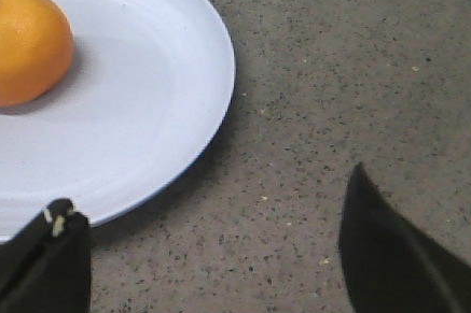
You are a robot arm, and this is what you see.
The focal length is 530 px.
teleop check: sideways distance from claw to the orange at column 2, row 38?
For the orange at column 2, row 38: 10.8 cm to the left.
